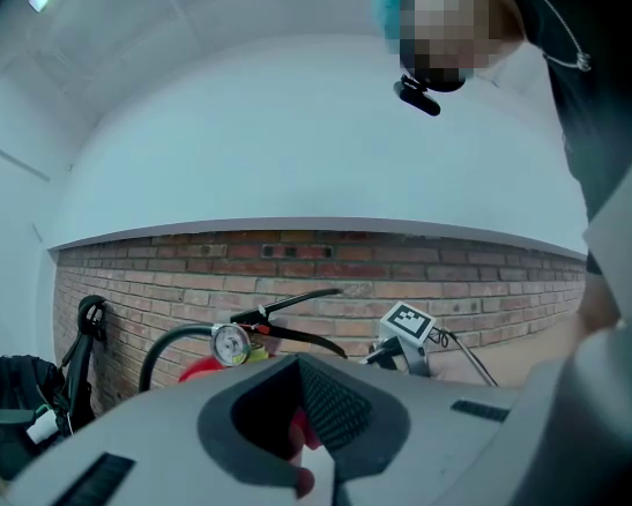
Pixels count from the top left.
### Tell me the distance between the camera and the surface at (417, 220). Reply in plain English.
From the lens, the surface at (417, 220) is about 43 cm away.

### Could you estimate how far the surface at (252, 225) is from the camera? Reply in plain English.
Relative to the camera, the surface at (252, 225) sits at a depth of 49 cm.

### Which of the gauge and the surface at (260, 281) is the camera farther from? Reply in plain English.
From the camera's viewpoint, the farther of the gauge and the surface at (260, 281) is the surface at (260, 281).

